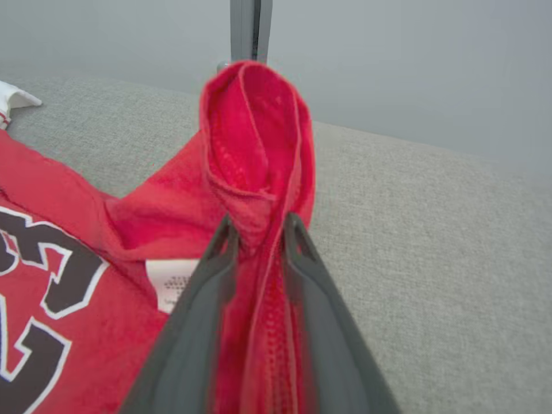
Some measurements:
What's the range from the camera to the spot at (478, 324)? 16.0 centimeters
the camera and the spot at (543, 217) less than 40 centimeters apart? yes
what's the real distance the spot at (478, 324) to the spot at (23, 311) 23.8 centimeters
How far away from the viewer does the spot at (422, 250) sit? 18.3 centimeters
I'm wondering how far the spot at (543, 217) is from the spot at (108, 39). 64.6 centimeters
Could you estimate how far the spot at (23, 311) is from the camera? 12.5 centimeters
